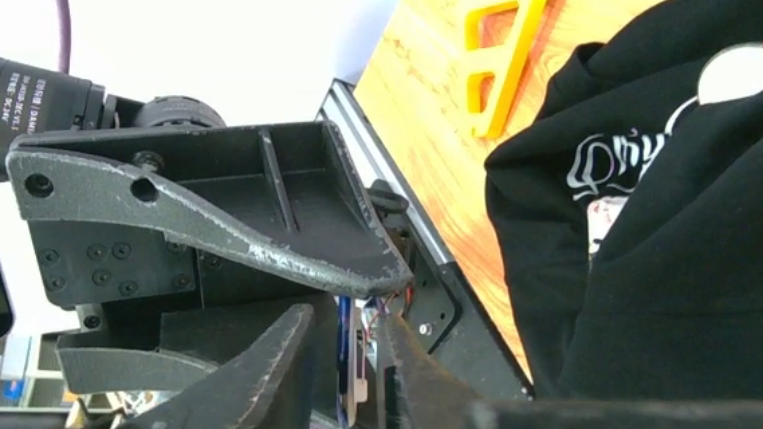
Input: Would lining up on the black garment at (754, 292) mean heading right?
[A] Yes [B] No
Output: A
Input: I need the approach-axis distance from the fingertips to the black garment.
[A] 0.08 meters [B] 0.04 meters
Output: B
